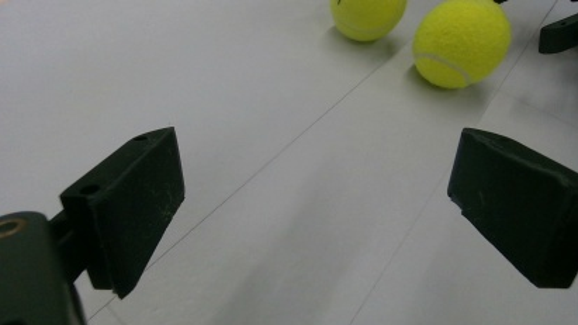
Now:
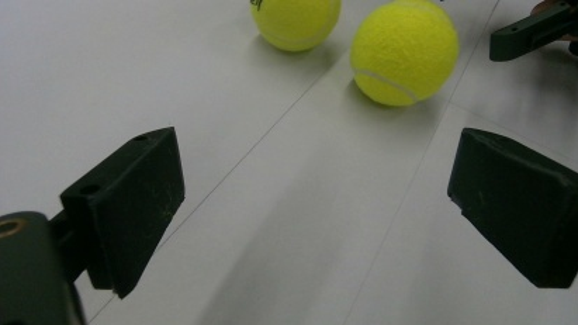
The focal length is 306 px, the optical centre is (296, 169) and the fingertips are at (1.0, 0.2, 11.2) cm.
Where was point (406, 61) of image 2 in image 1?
[464, 45]
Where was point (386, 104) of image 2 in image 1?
[441, 86]
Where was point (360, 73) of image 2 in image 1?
[422, 57]
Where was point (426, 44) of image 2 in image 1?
[483, 30]
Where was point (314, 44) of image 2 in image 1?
[381, 34]
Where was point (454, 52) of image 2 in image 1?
[507, 40]
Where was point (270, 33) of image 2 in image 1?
[345, 22]
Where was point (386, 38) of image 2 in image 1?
[447, 26]
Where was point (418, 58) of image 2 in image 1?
[475, 42]
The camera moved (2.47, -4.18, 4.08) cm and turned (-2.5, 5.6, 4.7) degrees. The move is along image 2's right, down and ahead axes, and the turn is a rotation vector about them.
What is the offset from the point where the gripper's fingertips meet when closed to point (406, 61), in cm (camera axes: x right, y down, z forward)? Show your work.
Same point in image 1: (464, 45)
Lens distortion: small
Without the rotation = (464, 45) rotated by (2.5, -5.6, -4.7) degrees = (419, 23)
Parallax in y = 23 - 61 = -38 px
Pixels from centre = 23 - 169 = -146 px
Depth = (focal length * move down - pixels from centre * move ahead) / parallax = (306 * (-4.18) - (-146) * 4.08) / (-38) = (-1279.08 - (-595.68)) / (-38) = -683.4 / (-38) = 18.0 cm
Right of the camera = (x - centre x) * depth / focal length = (406 - 296) * 18.0 / 306 = 6.5 cm
Down from the camera = (y - centre y) * depth / focal length = (61 - 169) * 18.0 / 306 = -6.4 cm
Offset = (right, down, depth) - fingertips = (6.5, -6.4, 18.0) - (1.0, 0.2, 11.2) = (5.5, -6.6, 6.8) cm
Between the fingers? no
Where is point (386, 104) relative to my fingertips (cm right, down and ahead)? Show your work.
Same point in image 1: (441, 86)
Lens distortion: small
Without the rotation = (441, 86) rotated by (2.5, -5.6, -4.7) degrees = (400, 65)
Parallax in y = 65 - 104 = -39 px
Pixels from centre = 65 - 169 = -104 px
Depth = (focal length * move down - pixels from centre * move ahead) / parallax = (306 * (-4.18) - (-104) * 4.08) / (-39) = (-1279.08 - (-424.32)) / (-39) = -854.76 / (-39) = 21.9 cm
Right of the camera = (x - centre x) * depth / focal length = (386 - 296) * 21.9 / 306 = 6.4 cm
Down from the camera = (y - centre y) * depth / focal length = (104 - 169) * 21.9 / 306 = -4.7 cm
Offset = (right, down, depth) - fingertips = (6.4, -4.7, 21.9) - (1.0, 0.2, 11.2) = (5.4, -4.9, 10.7) cm
Between the fingers? no
